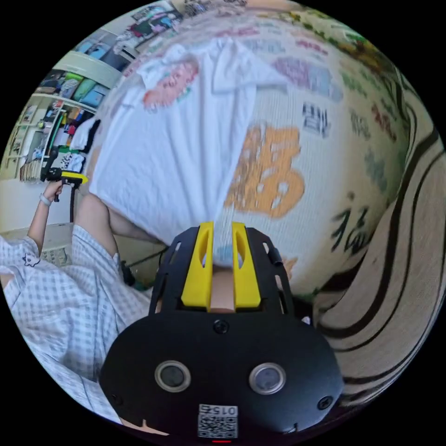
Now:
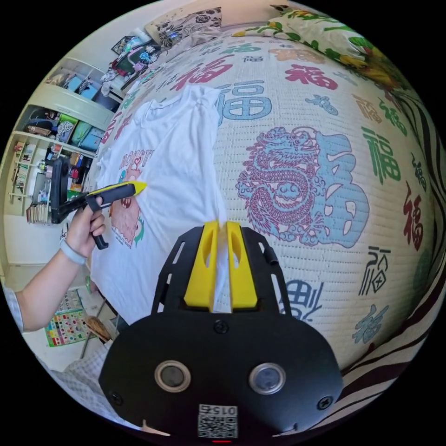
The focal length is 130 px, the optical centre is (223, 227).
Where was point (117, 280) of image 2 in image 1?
[135, 150]
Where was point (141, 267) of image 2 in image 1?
[182, 113]
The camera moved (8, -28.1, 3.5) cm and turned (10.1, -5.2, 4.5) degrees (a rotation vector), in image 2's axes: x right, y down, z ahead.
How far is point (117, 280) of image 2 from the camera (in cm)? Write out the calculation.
Same point in image 1: (135, 150)
Lens distortion: too large to triangulate
Estimated depth ≈ 27.6 cm
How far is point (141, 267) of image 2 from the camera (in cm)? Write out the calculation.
Same point in image 1: (182, 113)
Lens distortion: too large to triangulate
Estimated depth ≈ 22.6 cm
